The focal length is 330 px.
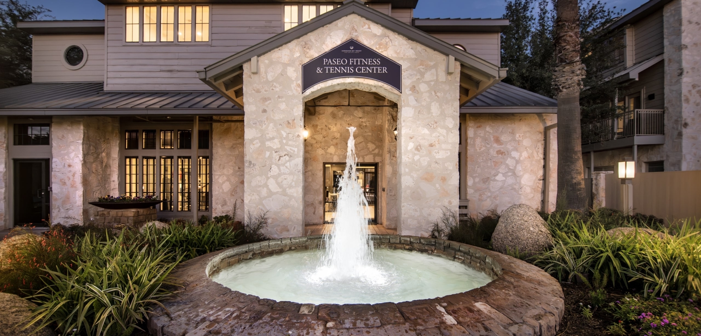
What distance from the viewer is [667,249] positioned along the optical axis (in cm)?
375

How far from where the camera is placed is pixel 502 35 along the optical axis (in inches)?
741

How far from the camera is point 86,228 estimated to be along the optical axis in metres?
8.40

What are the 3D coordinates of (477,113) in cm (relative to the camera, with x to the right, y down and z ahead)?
(370, -159, 970)

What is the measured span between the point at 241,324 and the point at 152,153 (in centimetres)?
966

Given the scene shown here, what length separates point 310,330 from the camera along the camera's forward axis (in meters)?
2.45

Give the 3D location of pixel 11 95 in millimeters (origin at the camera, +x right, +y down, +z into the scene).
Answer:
(-10136, -2169, 9984)

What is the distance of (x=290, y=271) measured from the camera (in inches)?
182

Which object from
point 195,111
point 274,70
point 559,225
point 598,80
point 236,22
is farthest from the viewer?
point 598,80

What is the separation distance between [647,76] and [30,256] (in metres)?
19.1

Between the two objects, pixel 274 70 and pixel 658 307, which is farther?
pixel 274 70

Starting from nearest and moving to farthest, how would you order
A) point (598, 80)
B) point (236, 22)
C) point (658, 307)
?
point (658, 307), point (236, 22), point (598, 80)

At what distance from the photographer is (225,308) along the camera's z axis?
2789 millimetres

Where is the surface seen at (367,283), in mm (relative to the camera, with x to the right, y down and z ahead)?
(214, 1459, 4211)

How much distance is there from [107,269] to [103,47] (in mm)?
11847

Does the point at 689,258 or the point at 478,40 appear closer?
the point at 689,258

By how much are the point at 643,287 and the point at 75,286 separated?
5.88 meters

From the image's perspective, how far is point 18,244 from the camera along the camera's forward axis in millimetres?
4047

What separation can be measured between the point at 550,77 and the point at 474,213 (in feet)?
29.8

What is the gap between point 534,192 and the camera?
9.70 meters

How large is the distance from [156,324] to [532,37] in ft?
63.6

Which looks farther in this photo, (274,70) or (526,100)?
(526,100)

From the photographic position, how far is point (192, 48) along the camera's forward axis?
1108 cm
